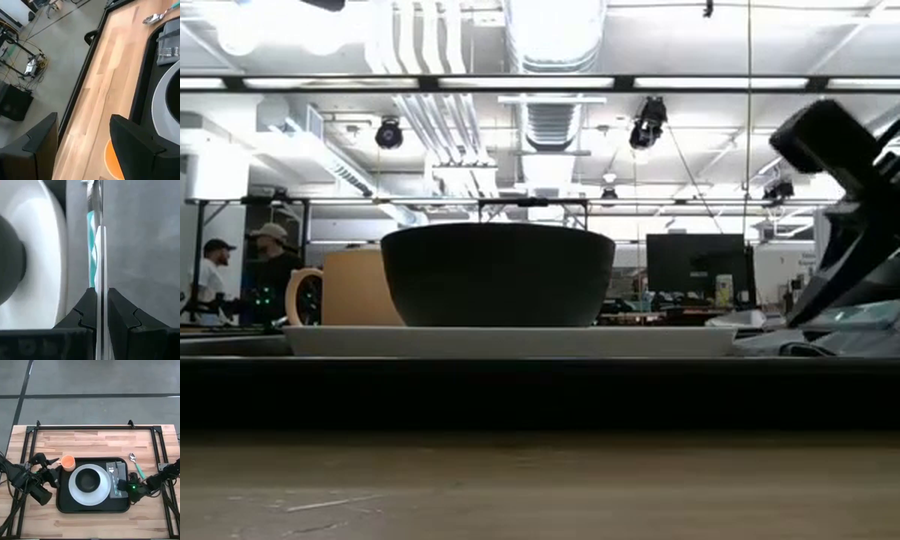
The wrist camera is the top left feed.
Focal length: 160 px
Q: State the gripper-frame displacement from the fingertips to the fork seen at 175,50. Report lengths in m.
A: right 0.248 / up 0.017 / forward 0.306
